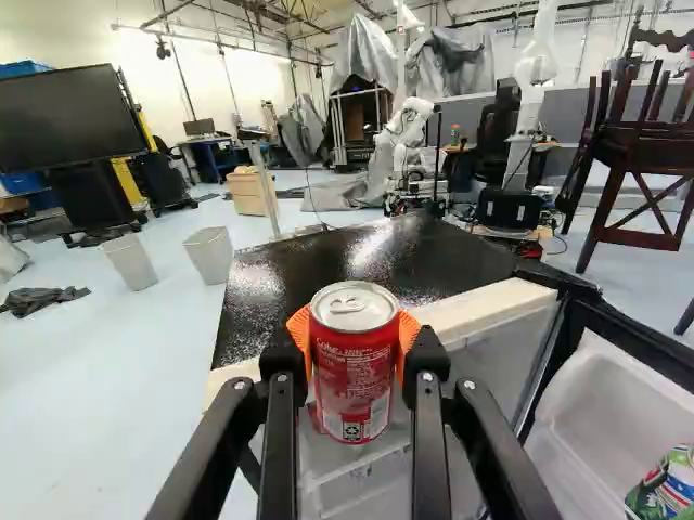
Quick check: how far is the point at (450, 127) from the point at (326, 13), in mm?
Straight line: 6232 mm.

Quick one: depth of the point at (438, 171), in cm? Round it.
I'd estimate 231 cm.

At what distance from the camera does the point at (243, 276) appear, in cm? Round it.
46 cm or so.

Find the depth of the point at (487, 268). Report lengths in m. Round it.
Approximately 0.41 m.

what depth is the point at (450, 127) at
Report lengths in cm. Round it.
It's 306 cm away.

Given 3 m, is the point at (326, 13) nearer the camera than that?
no

